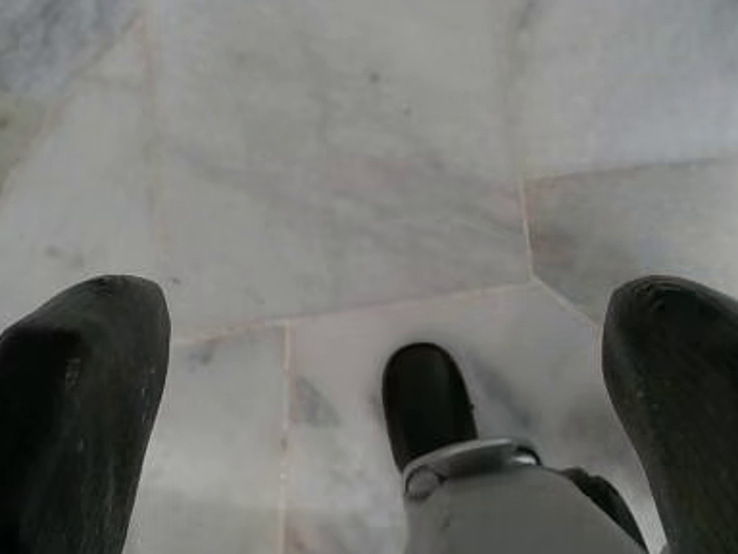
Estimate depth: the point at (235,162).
70.3 cm.

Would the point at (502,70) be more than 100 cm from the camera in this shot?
Nope.

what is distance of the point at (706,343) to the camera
8.0 cm.

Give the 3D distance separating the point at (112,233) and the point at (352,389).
26.0 cm.

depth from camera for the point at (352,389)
68.6 cm.

